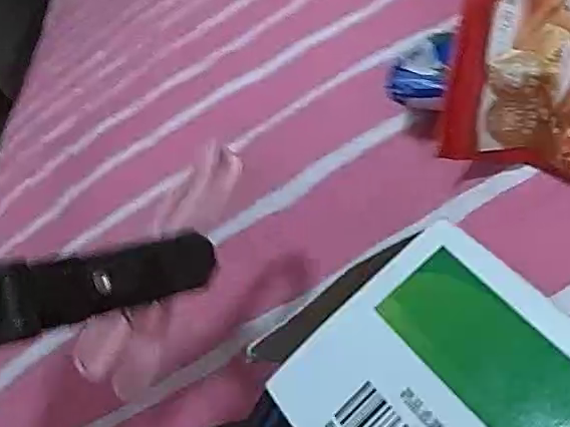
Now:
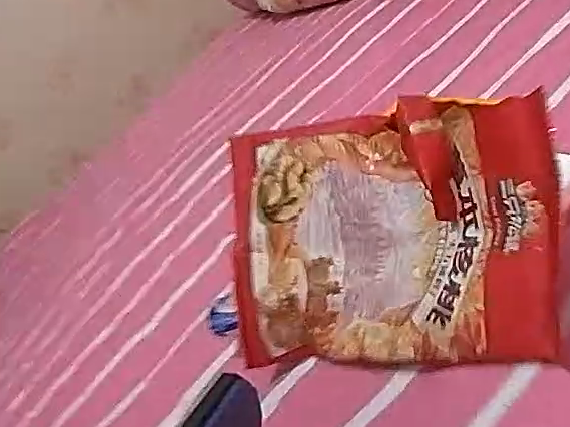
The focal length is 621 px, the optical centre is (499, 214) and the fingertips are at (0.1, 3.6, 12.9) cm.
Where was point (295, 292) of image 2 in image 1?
[555, 72]
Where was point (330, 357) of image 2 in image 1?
[569, 174]
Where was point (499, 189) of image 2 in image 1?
out of view
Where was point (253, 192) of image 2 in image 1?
out of view
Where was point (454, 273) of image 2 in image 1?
out of view
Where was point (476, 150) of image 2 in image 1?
out of view
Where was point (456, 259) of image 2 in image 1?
out of view
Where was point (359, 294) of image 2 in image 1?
out of view
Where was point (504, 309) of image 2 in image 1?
out of view
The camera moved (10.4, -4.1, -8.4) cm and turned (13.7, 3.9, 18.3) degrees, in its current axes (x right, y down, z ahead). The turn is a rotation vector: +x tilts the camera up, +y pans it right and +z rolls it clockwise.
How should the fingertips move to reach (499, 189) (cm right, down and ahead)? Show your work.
In image 1: out of view, so can't triangulate
Depth ≈ 27.7 cm
Right of the camera = (x - centre x) · depth / focal length = (499 - 499) · 27.7 / 621 = 0.0 cm
Down from the camera = (y - centre y) · depth / focal length = (189 - 214) · 27.7 / 621 = -1.1 cm
From the fingertips = (right, down, depth) - fingertips = (0.0, -1.1, 27.7) - (0.1, 3.6, 12.9) = (-0.1, -4.7, 14.8) cm
Between the fingers? no
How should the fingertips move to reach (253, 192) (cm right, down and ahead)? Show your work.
In image 1: out of view, so can't triangulate
Depth ≈ 33.0 cm
Right of the camera ≈ -13.8 cm
Down from the camera ≈ -1.2 cm
From the fingertips = (right, down, depth) - fingertips = (-13.8, -1.2, 33.0) - (0.1, 3.6, 12.9) = (-13.9, -4.8, 20.1) cm
Between the fingers? no
